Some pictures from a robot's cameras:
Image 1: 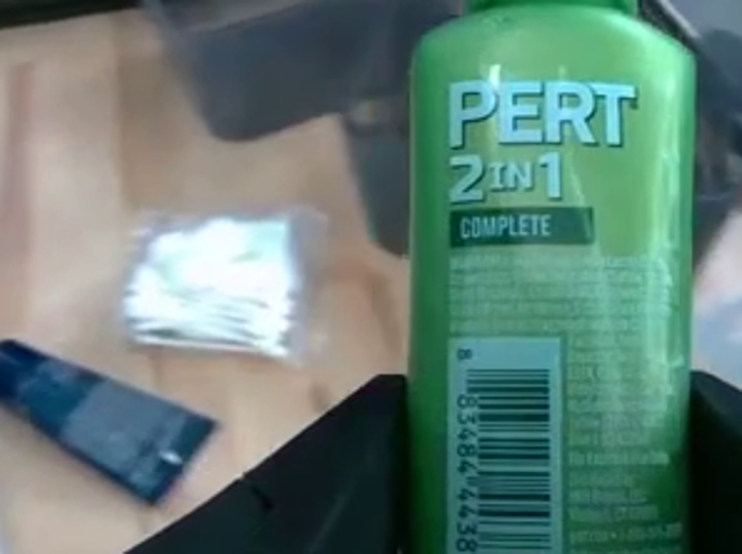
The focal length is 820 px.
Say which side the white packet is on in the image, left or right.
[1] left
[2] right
[1] left
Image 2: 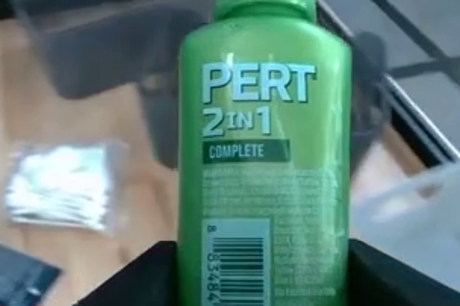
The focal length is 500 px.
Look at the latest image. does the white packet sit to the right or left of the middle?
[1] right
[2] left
[2] left
